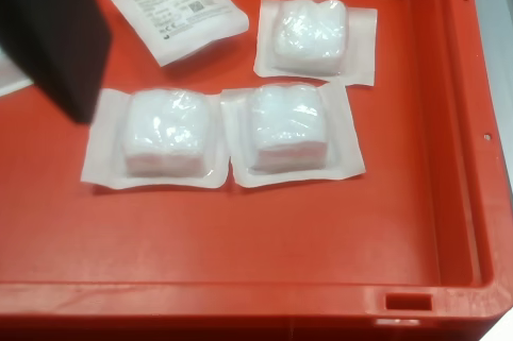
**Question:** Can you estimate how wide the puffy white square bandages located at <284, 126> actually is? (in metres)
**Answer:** 0.046 m

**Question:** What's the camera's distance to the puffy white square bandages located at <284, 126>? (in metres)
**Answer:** 0.397 m

